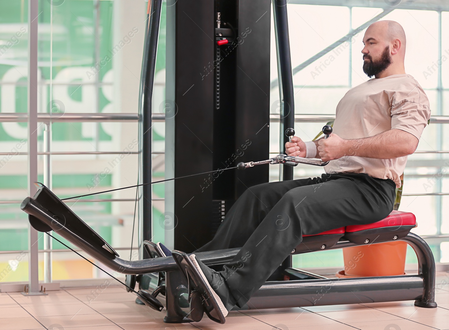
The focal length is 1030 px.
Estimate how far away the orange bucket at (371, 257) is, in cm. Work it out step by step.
Endpoints: (336, 275), (407, 244)
Real span ≈ 35.3 cm
Apparent span = √((407 - 336)² + (275 - 244)²) = 77 px
Distance from the camera = focal length · real span / apparent span = 1030 · 35.3 / 77 = 472.2 cm
